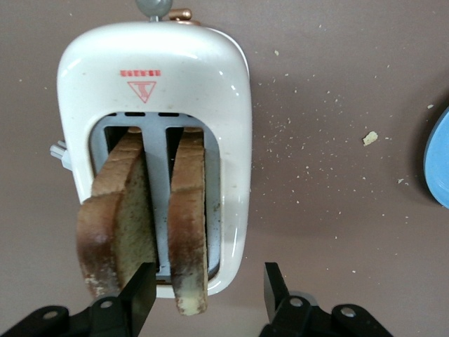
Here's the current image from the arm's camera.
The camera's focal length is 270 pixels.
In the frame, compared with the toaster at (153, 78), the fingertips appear lower.
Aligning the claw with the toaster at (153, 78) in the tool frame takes 33 mm left and 117 mm up.
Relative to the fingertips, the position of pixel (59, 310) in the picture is lower.
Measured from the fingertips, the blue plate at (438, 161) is 337 mm away.
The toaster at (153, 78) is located 122 mm from the end effector's fingertips.
